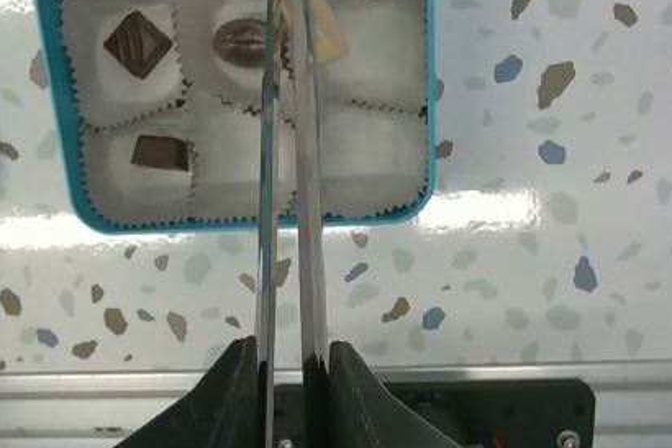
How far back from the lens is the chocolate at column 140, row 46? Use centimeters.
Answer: Approximately 34.3 cm.
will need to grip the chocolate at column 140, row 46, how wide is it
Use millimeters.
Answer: Approximately 28 mm.
